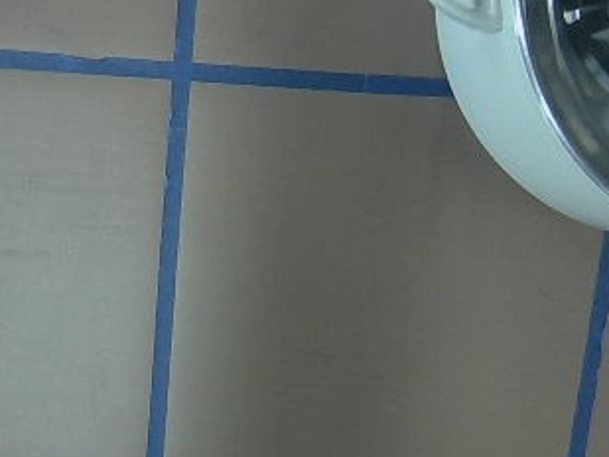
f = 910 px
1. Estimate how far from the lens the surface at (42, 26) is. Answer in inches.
18.7
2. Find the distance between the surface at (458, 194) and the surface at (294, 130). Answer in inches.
3.8
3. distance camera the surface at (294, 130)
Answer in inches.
19.6
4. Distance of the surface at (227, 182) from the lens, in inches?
19.6
